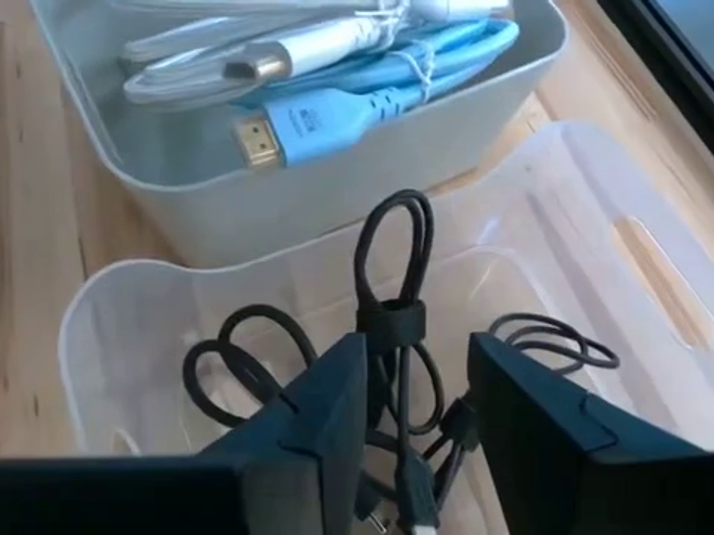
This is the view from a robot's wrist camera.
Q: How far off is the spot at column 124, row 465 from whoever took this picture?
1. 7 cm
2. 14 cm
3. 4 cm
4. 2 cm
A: 3
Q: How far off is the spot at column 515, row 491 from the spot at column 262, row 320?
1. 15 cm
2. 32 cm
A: 1
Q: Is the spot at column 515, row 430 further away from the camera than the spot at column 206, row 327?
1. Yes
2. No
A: 2
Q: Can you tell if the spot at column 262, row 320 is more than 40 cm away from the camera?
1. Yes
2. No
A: 2
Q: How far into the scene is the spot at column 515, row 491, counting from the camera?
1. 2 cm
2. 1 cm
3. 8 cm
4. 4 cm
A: 3
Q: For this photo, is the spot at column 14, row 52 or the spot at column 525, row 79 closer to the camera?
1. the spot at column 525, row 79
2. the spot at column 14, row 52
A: 1
